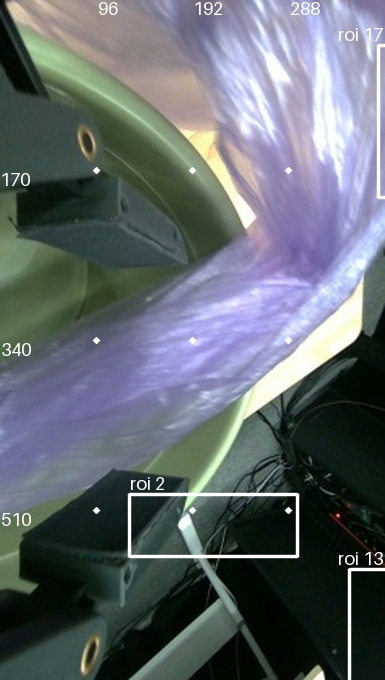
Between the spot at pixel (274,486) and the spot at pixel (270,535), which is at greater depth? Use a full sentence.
As for the spot at pixel (274,486) and the spot at pixel (270,535), the farther away is the spot at pixel (274,486).
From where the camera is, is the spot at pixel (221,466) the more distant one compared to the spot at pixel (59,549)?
yep
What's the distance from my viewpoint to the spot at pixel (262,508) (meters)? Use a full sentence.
The z-distance from the camera to the spot at pixel (262,508) is 1.94 metres.
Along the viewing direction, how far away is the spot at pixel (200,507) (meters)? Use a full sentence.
The depth of the spot at pixel (200,507) is 1.67 metres.
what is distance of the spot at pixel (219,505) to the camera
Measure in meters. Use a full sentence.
Looking through the camera, the spot at pixel (219,505) is about 1.75 metres away.
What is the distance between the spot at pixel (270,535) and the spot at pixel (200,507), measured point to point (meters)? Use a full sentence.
In the real scene, the spot at pixel (270,535) and the spot at pixel (200,507) are separated by 0.35 metres, point to point.
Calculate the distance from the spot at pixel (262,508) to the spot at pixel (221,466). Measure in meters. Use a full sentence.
Measured in 3D, the distance from the spot at pixel (262,508) to the spot at pixel (221,466) is 0.53 metres.
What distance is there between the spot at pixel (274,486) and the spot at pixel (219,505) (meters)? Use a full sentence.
In the real scene, the spot at pixel (274,486) and the spot at pixel (219,505) are separated by 0.35 metres, point to point.
